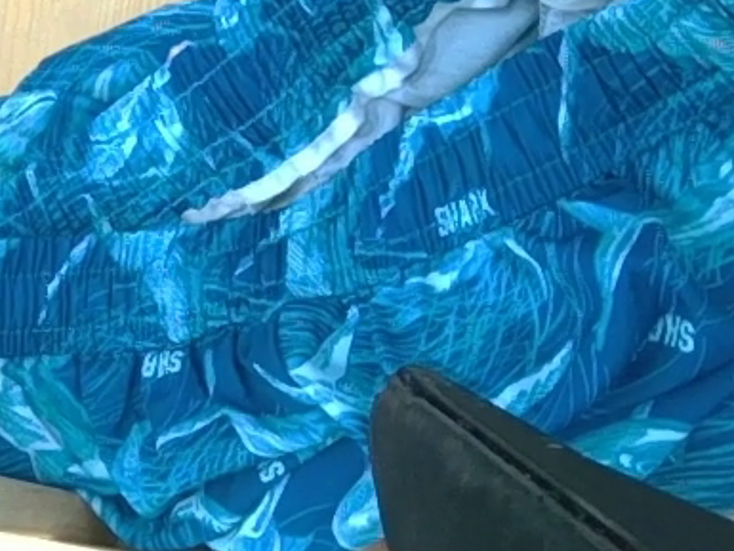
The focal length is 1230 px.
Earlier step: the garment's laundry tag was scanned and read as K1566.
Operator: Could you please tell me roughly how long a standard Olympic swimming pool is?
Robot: 50 metres
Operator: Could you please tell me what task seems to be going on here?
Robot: Handling a piece of clothing
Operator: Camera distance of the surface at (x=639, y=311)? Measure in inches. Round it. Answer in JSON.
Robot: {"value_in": 13}
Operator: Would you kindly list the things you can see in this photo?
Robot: There is a blue shark-print garment with an elastic waistband, a dark gripper-like piece in front of it, and a light wooden surface.
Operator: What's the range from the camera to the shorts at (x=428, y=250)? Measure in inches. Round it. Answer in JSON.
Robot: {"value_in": 15}
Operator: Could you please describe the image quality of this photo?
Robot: Fairly bright, but slightly soft and grainy
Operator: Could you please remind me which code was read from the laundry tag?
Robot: K1566
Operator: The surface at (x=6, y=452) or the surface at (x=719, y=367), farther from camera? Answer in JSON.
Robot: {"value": "surface at (x=6, y=452)"}
